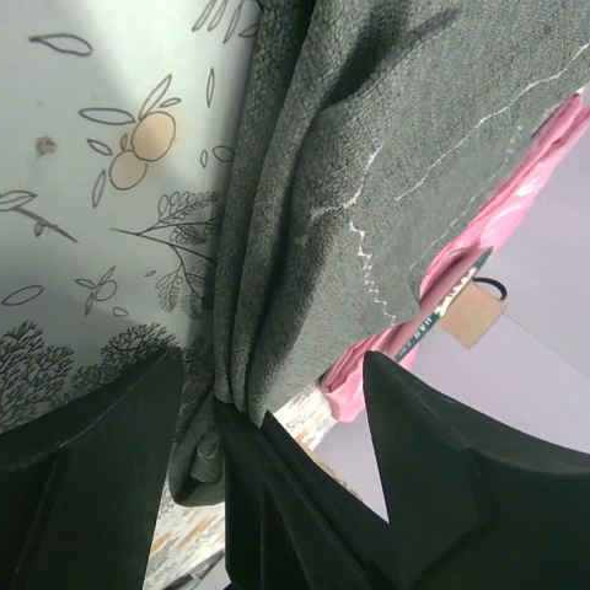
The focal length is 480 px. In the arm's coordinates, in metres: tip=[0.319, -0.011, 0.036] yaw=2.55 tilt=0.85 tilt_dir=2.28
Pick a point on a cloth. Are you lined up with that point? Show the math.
Cloth: pixel (389, 110)
Where the gripper would land if lowered straight down: (267, 355)
Error right in the picture: about 0.034 m
Error up in the picture: about 0.073 m
Picture right, in the arm's axes = (cos(yaw), sin(yaw)) = (cos(2.55), sin(2.55)) = (-0.830, 0.558)
Picture up, in the arm's axes = (-sin(yaw), cos(yaw)) = (-0.558, -0.830)
Move = error right * picture right + error up * picture up = 0.034 * (-0.830, 0.558) + 0.073 * (-0.558, -0.830) = (-0.069, -0.042) m
Target = tip + move = (0.319, -0.011) + (-0.069, -0.042) = (0.250, -0.053) m
Distance to move = sqrt((-0.069)^2 + (-0.042)^2) = 0.081 m
Lined up (within 0.02 m)? 0.081 >= 0.02, so no
